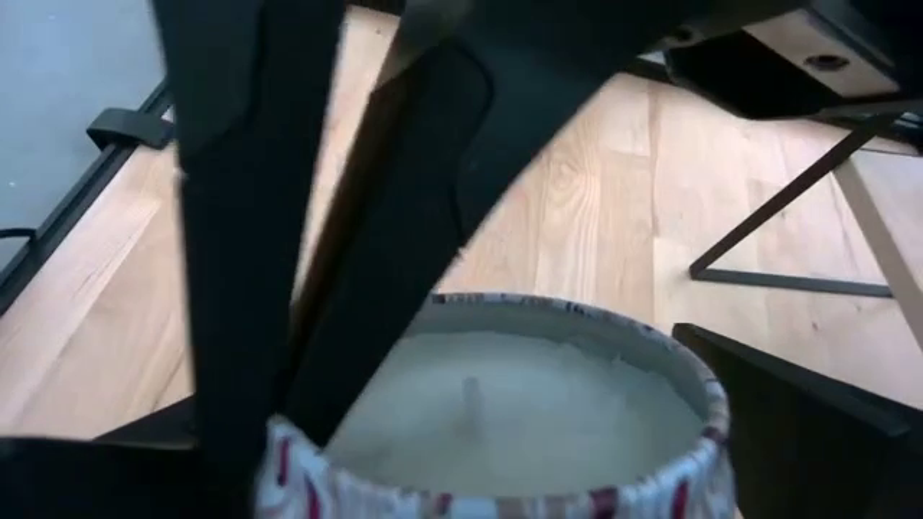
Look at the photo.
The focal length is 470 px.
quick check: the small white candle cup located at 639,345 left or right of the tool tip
Right

